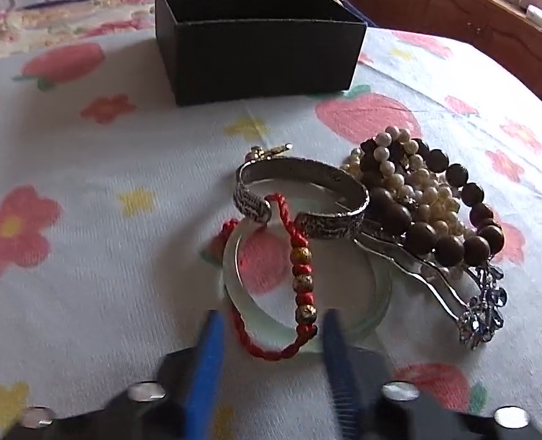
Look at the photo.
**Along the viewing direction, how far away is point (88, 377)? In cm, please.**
12 cm

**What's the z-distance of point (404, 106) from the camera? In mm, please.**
266 mm

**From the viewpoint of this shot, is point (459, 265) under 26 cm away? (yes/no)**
yes

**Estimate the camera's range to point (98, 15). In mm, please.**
1017 mm

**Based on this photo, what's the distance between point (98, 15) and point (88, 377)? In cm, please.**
127 cm

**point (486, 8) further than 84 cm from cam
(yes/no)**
yes

